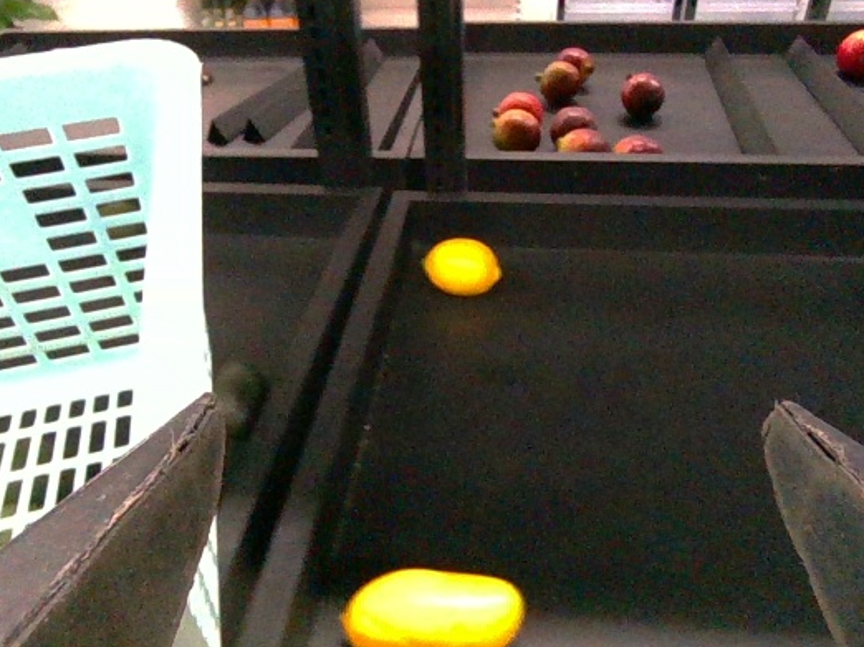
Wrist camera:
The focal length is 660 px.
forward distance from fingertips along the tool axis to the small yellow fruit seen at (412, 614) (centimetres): 17.5
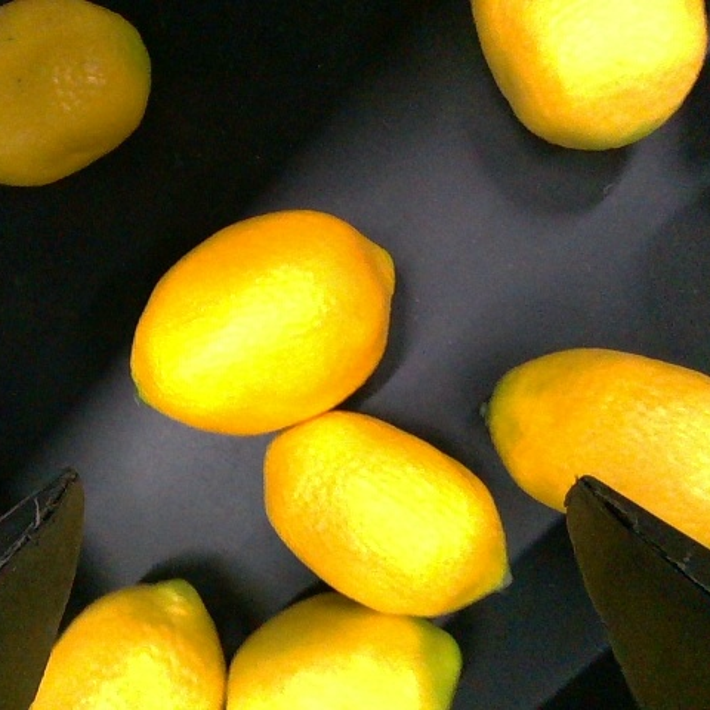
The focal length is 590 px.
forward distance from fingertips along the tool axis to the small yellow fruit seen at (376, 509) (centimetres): 4.6
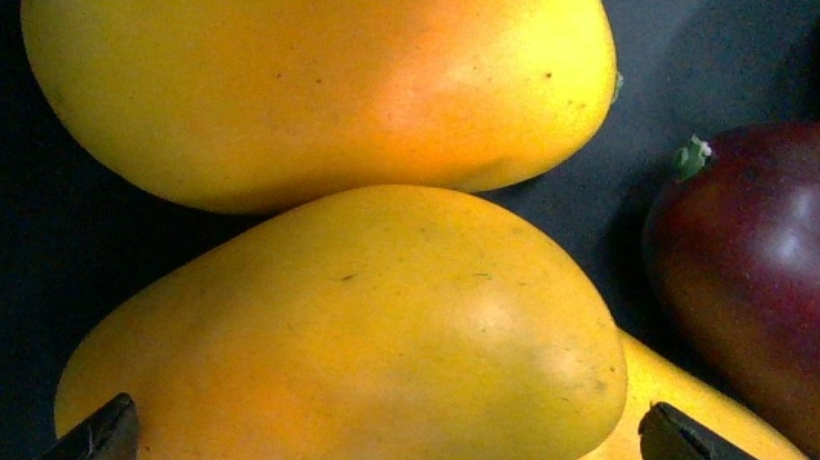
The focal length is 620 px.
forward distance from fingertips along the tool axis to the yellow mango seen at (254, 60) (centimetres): 3.0
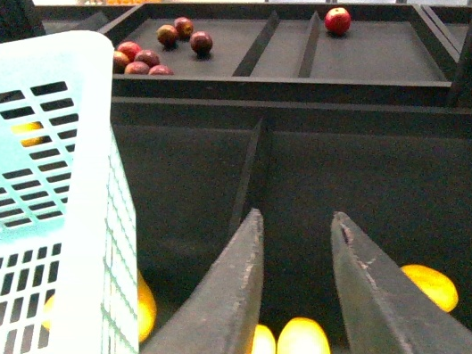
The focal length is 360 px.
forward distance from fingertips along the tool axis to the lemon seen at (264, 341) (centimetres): 18.6
